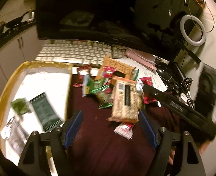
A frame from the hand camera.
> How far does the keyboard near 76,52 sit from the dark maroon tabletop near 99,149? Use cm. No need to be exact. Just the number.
29
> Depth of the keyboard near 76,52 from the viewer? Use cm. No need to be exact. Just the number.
28
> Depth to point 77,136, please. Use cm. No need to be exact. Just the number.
15
